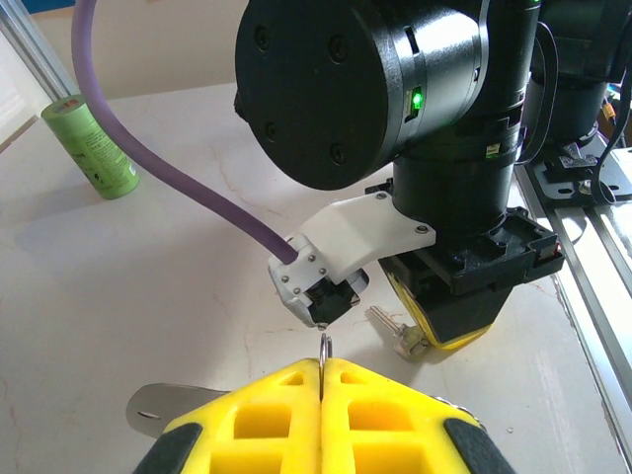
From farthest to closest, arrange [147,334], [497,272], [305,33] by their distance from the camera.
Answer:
1. [147,334]
2. [497,272]
3. [305,33]

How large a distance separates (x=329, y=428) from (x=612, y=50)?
0.34 m

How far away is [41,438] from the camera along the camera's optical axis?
0.27m

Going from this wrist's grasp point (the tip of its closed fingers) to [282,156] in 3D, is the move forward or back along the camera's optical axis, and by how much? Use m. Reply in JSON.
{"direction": "forward", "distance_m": 0.032}

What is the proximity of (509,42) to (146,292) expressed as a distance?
0.32 metres

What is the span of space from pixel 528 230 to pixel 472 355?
106 mm

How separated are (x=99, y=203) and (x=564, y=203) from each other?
47.8 cm

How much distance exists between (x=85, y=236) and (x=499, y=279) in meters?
0.41

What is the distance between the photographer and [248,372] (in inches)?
10.73

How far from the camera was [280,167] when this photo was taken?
0.13 meters

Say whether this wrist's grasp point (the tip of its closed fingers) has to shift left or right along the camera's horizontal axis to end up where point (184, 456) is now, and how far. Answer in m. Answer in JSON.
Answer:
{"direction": "left", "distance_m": 0.021}

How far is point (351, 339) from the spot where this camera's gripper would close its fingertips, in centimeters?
18.8

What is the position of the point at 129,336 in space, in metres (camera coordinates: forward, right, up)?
(0.312, -0.151, -0.081)

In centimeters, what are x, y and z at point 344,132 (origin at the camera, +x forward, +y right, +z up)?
(10.4, 0.7, 2.8)

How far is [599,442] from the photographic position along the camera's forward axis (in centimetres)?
20.8

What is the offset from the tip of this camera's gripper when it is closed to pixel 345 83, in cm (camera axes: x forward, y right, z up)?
(0.4, 0.6, 7.3)

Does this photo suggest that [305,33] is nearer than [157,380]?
Yes

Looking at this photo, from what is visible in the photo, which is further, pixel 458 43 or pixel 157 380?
pixel 157 380

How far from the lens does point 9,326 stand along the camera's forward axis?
0.34m

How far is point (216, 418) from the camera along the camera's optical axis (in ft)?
0.22

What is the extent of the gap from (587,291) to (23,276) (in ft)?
1.63

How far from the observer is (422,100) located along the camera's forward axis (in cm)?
10.3

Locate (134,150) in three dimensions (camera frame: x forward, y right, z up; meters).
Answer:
(0.139, -0.065, 0.031)

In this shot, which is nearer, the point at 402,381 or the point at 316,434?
the point at 316,434

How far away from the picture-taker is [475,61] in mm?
118

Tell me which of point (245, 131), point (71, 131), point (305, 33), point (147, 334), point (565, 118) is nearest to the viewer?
point (305, 33)

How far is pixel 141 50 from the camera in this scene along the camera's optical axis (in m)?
0.68
